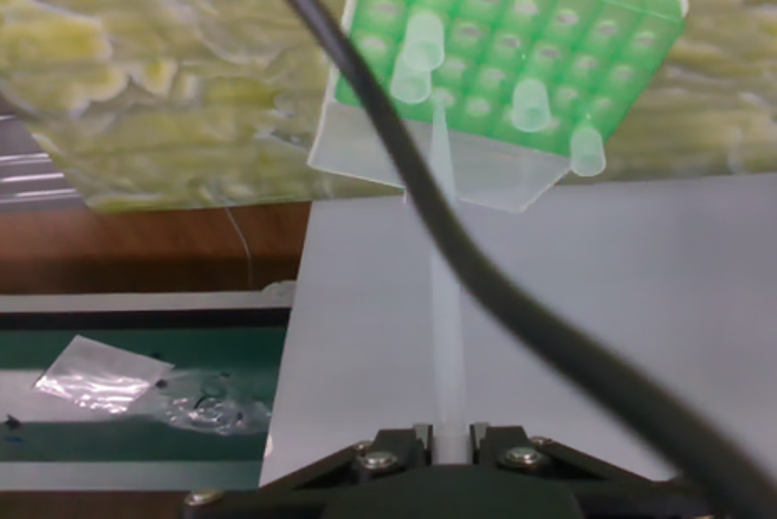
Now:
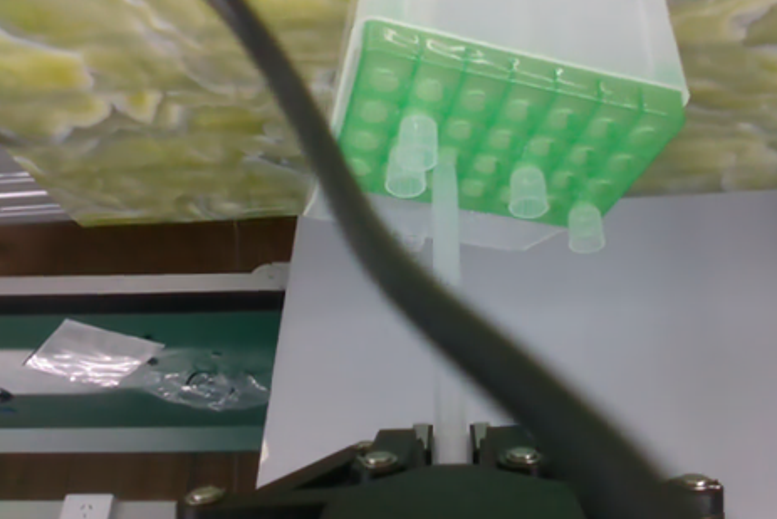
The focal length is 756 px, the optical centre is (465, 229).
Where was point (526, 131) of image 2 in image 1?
[530, 36]
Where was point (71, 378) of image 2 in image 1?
[80, 403]
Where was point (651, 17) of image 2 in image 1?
out of view
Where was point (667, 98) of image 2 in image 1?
[666, 4]
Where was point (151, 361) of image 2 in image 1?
[160, 384]
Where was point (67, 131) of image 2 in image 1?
[85, 106]
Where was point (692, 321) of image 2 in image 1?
[704, 316]
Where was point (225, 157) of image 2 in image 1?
[237, 133]
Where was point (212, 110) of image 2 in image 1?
[226, 81]
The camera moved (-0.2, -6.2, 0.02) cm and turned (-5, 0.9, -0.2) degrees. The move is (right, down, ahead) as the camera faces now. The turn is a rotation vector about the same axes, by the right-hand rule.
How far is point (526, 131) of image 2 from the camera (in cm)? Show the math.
In image 1: (530, 36)
Lens distortion: small
Without the rotation = (530, 36) rotated by (5, -0.9, 0.2) degrees = (520, -36)
Shift in y = -36 - 131 = -167 px
Pixels from centre = -36 - 229 = -265 px
Depth = (focal length * move down - pixels from centre * move ahead) / shift = (756 * (-6.2) - (-265) * 0.02) / (-167) = (-4687.2 - (-5.3)) / (-167) = -4681.9 / (-167) = 28.0 cm
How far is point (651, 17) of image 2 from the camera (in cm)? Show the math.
In image 1: out of view, so can't triangulate
Depth: about 29.7 cm
